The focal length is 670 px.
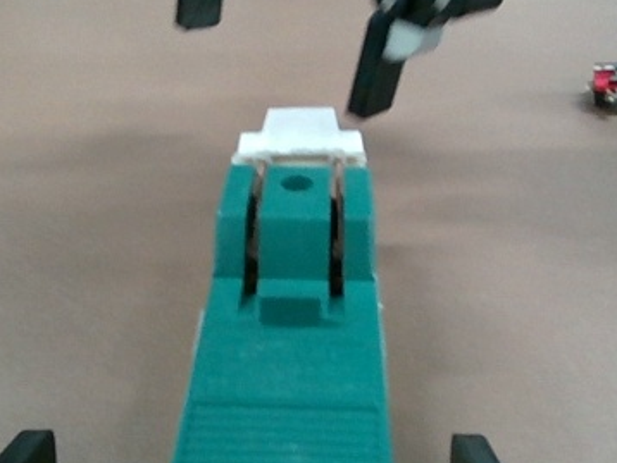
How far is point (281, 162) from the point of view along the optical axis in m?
0.20

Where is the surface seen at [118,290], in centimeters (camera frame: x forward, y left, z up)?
(21.7, 6.2, -1.9)

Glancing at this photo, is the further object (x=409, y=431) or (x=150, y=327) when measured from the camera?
(x=150, y=327)

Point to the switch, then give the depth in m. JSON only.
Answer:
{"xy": [286, 386], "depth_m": 0.144}

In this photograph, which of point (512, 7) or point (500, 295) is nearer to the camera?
point (500, 295)

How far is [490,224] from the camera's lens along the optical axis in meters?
0.25

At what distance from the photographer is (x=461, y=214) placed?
258mm

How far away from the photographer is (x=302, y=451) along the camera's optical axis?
0.13 meters

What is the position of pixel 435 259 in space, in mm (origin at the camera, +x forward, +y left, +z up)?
(234, -44, -9)

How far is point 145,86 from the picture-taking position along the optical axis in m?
0.36

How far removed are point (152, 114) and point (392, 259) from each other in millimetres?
162

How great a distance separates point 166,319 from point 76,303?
3.1cm

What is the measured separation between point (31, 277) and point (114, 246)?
30mm

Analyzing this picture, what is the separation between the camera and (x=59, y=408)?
0.576 feet

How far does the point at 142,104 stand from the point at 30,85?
0.240 ft

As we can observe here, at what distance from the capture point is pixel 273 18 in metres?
0.47

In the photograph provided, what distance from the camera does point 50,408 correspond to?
175mm

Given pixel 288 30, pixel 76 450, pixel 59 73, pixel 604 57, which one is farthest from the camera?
pixel 288 30
